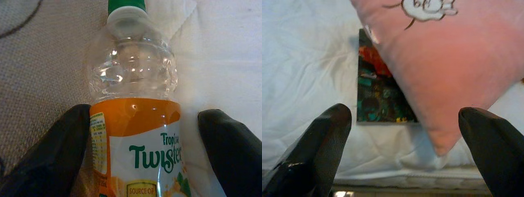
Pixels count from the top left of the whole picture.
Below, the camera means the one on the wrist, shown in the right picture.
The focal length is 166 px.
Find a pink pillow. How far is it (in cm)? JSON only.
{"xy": [454, 62], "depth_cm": 21.3}
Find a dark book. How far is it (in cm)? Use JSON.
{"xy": [378, 99], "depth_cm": 29.5}
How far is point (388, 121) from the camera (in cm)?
28.0
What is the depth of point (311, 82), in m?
0.289
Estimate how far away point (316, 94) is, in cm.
28.2
